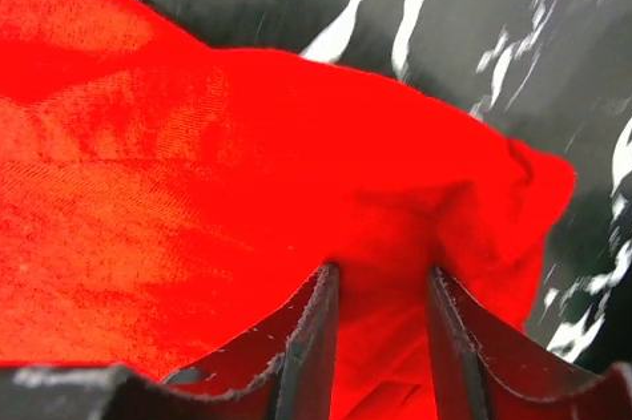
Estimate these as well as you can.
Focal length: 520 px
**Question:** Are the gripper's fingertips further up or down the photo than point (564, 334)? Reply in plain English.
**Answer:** In the photo, the gripper's fingertips appear further up.

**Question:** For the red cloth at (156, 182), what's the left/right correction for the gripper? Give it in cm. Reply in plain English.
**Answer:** To line the gripper up with the red cloth at (156, 182), it needs to move 5.2 cm to the left.

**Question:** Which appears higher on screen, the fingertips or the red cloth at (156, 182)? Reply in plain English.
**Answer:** In the picture, the red cloth at (156, 182) appears higher than the fingertips.

